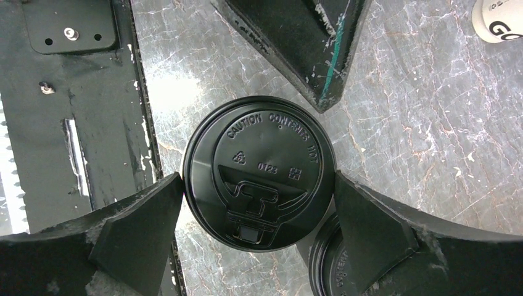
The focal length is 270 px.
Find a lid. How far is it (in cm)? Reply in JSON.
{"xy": [260, 163], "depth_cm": 14.0}
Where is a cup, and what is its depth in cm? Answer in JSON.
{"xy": [496, 13], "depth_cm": 28.8}
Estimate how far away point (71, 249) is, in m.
0.062
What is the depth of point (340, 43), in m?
0.103
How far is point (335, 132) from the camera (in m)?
0.289
